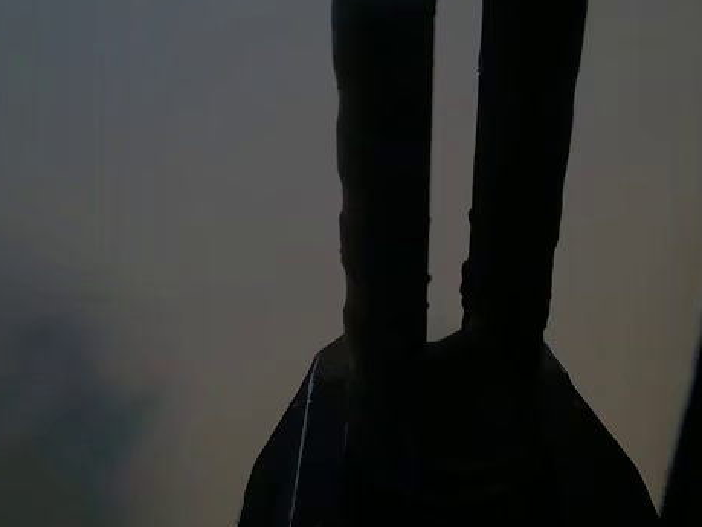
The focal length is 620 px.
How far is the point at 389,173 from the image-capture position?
0.195 ft

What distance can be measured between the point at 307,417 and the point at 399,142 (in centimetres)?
3.5

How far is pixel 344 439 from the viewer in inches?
2.85

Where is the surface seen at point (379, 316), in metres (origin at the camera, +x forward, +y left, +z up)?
(0.066, -0.003, -0.006)

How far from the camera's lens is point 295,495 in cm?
6.7

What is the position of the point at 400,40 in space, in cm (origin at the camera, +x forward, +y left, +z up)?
(5.7, -0.5, 2.1)

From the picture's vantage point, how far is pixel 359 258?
6.4 cm

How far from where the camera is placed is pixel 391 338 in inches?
2.65

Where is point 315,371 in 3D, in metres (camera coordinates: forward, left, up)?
(0.080, 0.005, -0.014)

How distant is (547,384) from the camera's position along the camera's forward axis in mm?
75

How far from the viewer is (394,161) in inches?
2.33

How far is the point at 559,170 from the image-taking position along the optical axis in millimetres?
70

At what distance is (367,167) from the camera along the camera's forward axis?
0.197 ft
